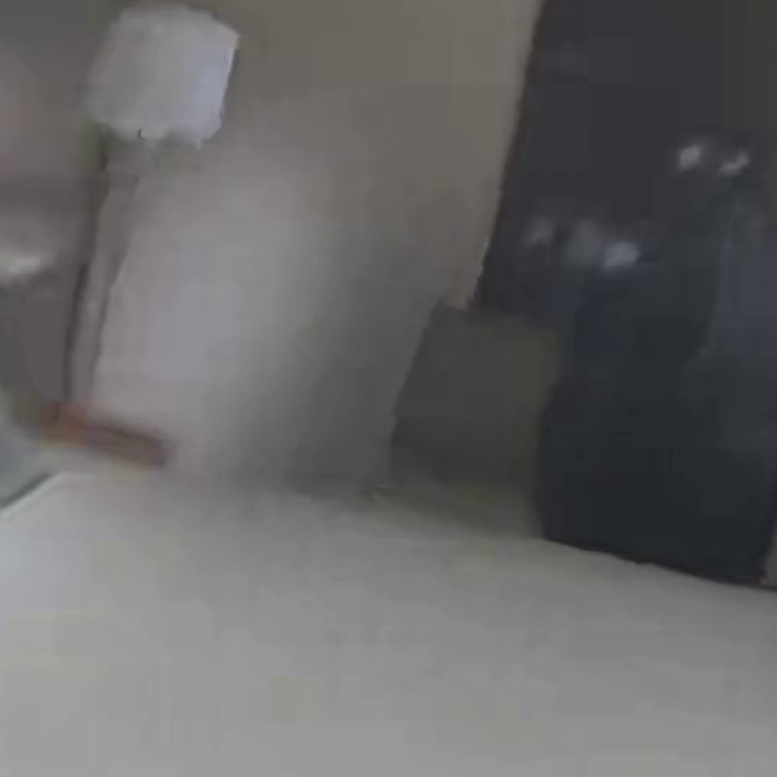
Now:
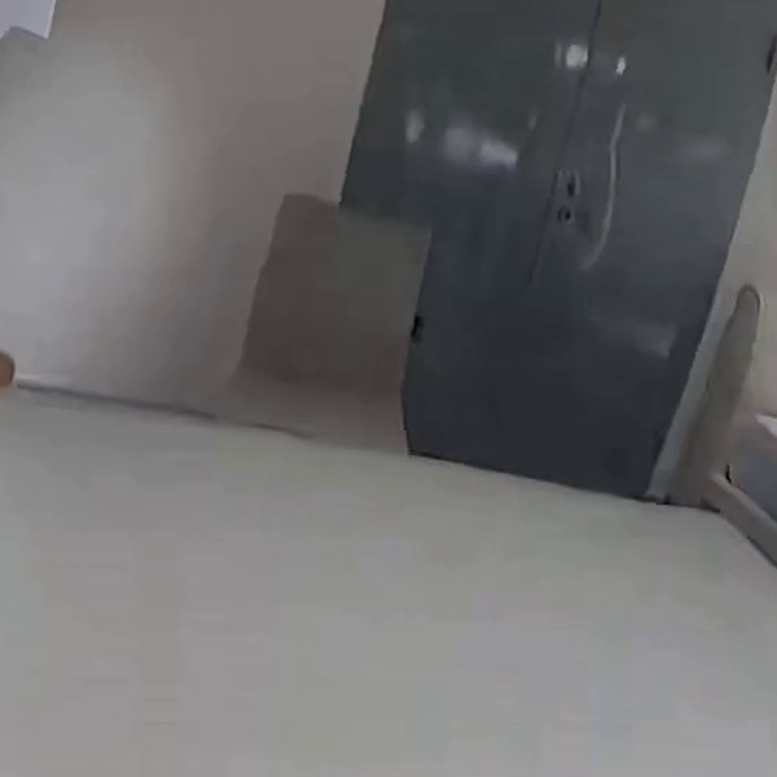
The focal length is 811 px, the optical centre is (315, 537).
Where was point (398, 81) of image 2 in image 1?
[526, 188]
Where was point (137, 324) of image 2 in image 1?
[278, 412]
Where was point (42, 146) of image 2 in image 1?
[193, 240]
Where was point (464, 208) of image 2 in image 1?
[590, 311]
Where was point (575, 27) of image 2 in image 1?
[690, 130]
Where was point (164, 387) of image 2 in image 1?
[315, 483]
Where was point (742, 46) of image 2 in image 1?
out of view
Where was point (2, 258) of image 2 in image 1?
[152, 344]
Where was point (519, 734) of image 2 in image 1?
[642, 769]
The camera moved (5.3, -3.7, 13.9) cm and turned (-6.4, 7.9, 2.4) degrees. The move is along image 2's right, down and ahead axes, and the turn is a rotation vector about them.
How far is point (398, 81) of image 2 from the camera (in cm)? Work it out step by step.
Same point in image 1: (526, 188)
Lens distortion: too large to triangulate
Depth ≈ 236.3 cm
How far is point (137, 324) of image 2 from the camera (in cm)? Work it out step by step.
Same point in image 1: (278, 412)
Lens distortion: too large to triangulate
Depth ≈ 265.5 cm
